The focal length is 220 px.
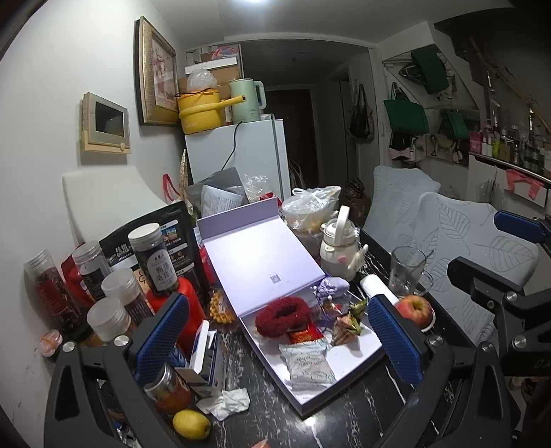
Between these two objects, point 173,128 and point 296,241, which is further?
point 173,128

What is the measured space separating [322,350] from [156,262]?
0.312 m

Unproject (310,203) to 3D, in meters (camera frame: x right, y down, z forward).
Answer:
(0.097, -0.058, 0.600)

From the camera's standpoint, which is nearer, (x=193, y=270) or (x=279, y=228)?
(x=193, y=270)

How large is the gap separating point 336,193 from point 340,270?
234 millimetres

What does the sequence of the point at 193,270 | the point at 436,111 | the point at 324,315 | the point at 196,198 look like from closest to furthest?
the point at 324,315, the point at 193,270, the point at 196,198, the point at 436,111

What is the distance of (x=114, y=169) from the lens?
0.479 metres

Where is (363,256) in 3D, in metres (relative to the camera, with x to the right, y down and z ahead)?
(0.216, 0.078, 0.500)

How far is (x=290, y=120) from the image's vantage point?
3583 mm

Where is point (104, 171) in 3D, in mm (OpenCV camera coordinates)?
(-446, -141, 428)

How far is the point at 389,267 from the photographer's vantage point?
562mm

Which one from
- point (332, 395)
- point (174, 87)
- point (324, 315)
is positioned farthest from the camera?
point (174, 87)

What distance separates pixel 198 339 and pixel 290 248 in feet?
1.004

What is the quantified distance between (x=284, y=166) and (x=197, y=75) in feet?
2.153

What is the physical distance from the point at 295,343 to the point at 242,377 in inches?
4.66

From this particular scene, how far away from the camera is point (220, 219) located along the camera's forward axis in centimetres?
52.6

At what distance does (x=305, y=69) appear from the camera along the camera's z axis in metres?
2.429

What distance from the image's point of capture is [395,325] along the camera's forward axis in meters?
0.076

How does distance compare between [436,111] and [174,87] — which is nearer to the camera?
[174,87]

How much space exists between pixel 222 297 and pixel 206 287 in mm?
55

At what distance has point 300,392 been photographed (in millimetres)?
278

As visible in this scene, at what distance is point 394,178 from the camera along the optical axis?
3.034 feet

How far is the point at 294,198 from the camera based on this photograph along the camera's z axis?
25.40 inches
